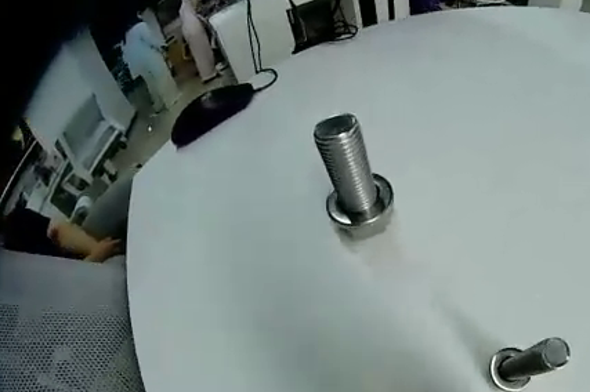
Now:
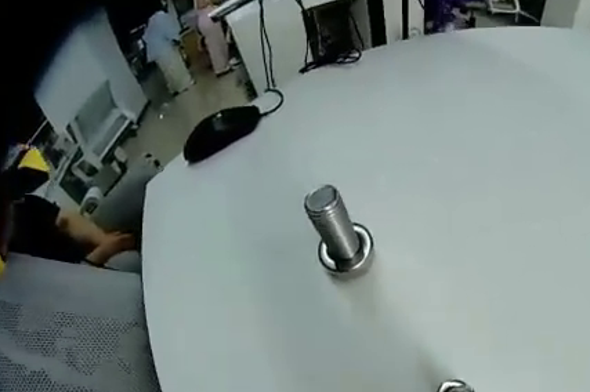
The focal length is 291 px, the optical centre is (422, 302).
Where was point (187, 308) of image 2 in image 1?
[175, 293]
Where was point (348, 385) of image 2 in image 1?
[369, 365]
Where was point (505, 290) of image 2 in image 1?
[543, 245]
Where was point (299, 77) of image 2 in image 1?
[292, 57]
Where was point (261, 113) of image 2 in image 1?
[255, 89]
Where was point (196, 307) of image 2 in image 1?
[185, 290]
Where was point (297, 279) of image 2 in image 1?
[301, 245]
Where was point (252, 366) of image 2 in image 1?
[248, 351]
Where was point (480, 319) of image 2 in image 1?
[520, 278]
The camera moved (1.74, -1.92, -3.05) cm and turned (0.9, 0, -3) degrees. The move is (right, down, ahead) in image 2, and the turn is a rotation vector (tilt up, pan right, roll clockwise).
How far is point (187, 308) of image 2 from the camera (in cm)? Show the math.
In image 1: (175, 293)
Lens distortion: too large to triangulate
Depth: about 19.2 cm
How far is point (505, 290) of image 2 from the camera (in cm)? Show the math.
In image 1: (543, 245)
Lens distortion: too large to triangulate
Depth: about 19.1 cm
